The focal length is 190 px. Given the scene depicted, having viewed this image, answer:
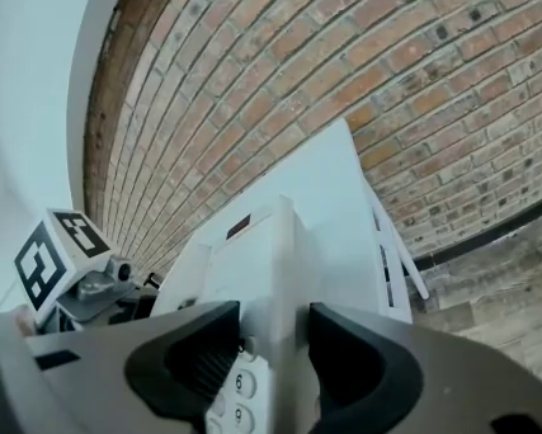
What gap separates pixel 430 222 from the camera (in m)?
0.545

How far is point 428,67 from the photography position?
275 mm

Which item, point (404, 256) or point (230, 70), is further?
point (404, 256)

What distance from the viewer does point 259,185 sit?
556 millimetres

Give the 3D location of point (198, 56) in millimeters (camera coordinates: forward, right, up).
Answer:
(388, -188, 406)

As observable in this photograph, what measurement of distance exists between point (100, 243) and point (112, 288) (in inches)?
1.85

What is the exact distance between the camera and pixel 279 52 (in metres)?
0.351

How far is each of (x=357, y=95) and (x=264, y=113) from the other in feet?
0.760

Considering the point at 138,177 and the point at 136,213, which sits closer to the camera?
the point at 138,177

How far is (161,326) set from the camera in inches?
2.45

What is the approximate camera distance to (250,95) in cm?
43.6

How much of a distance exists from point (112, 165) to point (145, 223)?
38.3 cm

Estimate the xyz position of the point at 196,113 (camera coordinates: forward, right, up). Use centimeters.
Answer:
(50.2, -22.0, 30.0)

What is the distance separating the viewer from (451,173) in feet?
1.356

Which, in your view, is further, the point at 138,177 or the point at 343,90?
the point at 138,177

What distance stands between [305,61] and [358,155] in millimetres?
268

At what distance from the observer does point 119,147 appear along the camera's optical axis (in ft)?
2.179

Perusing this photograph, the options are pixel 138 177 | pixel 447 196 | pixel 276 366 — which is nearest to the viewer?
pixel 276 366

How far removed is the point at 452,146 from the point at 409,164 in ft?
0.425

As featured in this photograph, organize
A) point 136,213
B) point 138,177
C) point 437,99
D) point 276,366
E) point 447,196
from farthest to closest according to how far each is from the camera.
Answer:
1. point 136,213
2. point 138,177
3. point 447,196
4. point 437,99
5. point 276,366

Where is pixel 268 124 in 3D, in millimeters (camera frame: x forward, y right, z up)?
(479, -8, 244)

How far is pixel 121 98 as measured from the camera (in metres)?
0.508

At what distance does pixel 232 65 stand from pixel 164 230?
0.895m
